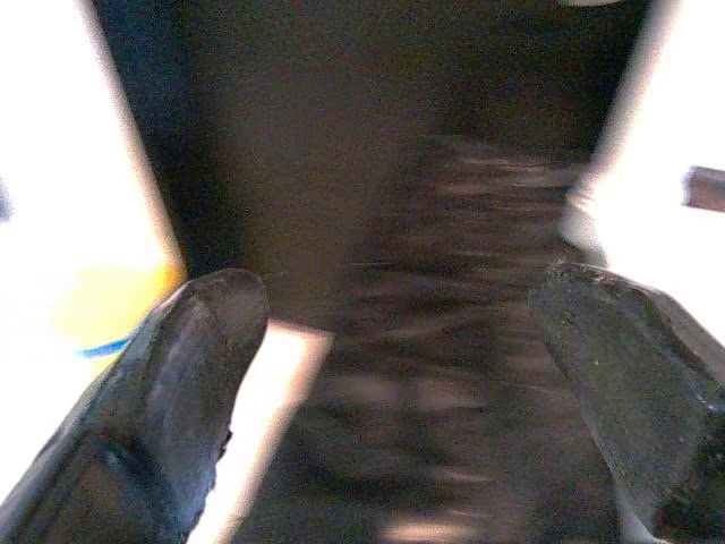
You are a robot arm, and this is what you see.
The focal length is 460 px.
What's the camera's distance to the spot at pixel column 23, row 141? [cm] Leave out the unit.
79.5
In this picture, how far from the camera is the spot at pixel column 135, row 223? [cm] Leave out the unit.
84.8
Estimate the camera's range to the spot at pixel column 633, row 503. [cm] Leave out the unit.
7.0
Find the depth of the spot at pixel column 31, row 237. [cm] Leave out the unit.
90.6
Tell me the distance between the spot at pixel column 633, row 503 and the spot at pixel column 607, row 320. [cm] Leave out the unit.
2.8
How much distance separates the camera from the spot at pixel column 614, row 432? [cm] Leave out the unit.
7.5
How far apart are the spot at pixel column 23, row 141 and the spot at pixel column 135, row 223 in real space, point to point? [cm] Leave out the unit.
22.9
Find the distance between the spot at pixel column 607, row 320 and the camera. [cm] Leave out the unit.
7.6
